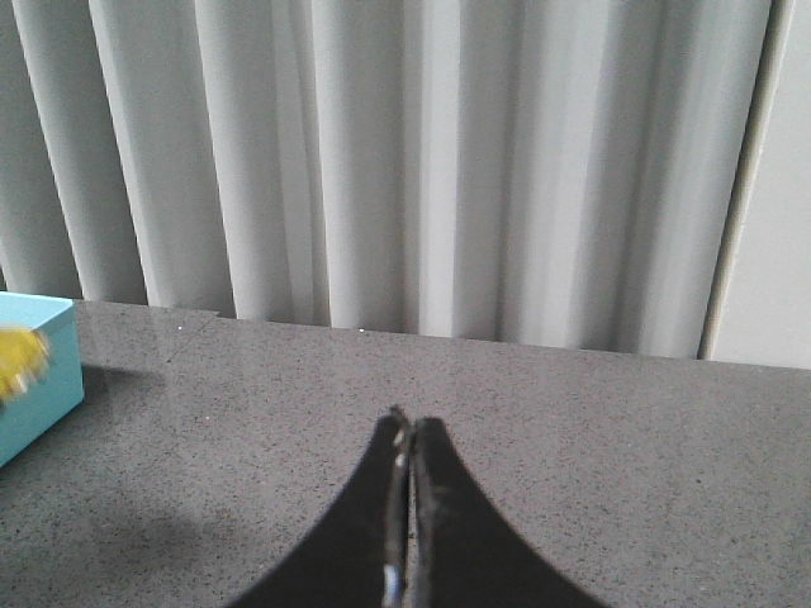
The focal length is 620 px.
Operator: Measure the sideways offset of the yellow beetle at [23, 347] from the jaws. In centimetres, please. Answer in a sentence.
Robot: To be in line with the yellow beetle at [23, 347], the fingertips should slide 20.9 cm to the left.
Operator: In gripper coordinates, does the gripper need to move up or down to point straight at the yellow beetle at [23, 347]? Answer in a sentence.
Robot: For pointing at the yellow beetle at [23, 347], the required vertical shift in the tool frame is down.
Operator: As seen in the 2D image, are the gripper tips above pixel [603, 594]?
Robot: Yes.
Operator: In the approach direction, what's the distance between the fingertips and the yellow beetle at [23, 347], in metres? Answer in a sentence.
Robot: Along the gripper's pointing direction, the yellow beetle at [23, 347] lies ahead of the fingertips by 0.214 m.
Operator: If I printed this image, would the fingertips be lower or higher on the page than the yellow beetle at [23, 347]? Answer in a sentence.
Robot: In the image, the fingertips appear lower than the yellow beetle at [23, 347].
